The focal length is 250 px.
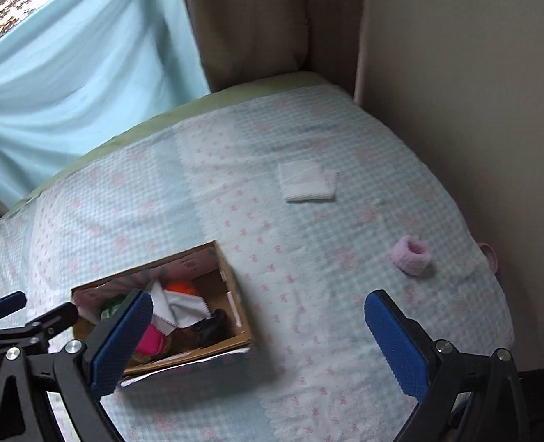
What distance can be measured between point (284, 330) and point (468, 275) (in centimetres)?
39.0

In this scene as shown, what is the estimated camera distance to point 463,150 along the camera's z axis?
0.530m

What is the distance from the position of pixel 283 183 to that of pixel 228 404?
449 mm

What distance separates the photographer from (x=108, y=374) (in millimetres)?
64

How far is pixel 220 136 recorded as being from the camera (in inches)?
25.07

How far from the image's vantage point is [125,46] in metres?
0.640

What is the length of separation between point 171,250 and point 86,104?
0.789m

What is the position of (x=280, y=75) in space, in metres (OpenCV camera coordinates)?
(0.037, -0.512, 0.786)

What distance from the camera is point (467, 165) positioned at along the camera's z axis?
0.538m

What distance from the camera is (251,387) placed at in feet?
1.164

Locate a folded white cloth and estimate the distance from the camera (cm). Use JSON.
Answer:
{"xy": [307, 180], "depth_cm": 53.3}

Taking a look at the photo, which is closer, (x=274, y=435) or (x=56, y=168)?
(x=274, y=435)

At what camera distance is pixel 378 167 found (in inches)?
21.44

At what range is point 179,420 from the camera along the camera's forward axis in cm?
32.2

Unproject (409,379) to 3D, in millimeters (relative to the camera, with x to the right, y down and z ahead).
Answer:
(51, 58, 69)

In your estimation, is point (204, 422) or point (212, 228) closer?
point (204, 422)

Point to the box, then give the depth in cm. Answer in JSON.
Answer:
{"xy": [242, 319], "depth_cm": 33.5}

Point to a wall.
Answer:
[482, 104]

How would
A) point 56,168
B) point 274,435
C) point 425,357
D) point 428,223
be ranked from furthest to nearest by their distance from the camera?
point 56,168
point 428,223
point 274,435
point 425,357

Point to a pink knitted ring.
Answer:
[412,254]

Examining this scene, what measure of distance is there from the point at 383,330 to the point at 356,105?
0.708 m
